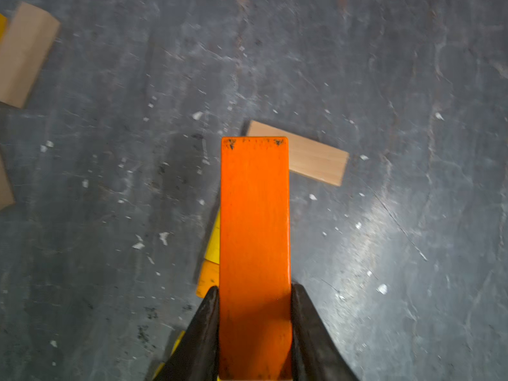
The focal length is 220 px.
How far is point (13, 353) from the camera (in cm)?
19.4
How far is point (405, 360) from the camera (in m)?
0.185
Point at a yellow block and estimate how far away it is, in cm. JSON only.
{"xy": [211, 255], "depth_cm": 18.1}
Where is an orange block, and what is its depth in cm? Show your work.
Pixel: (254, 259)
Edges: (220, 258), (289, 258)
Span in pixels = 289 - 220 = 69 px
Physical span ≈ 2.5 cm
Distance from the camera = focal length × physical span / span in pixels = 220 × 2.5 / 69 = 8.0 cm
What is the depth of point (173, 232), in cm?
19.8
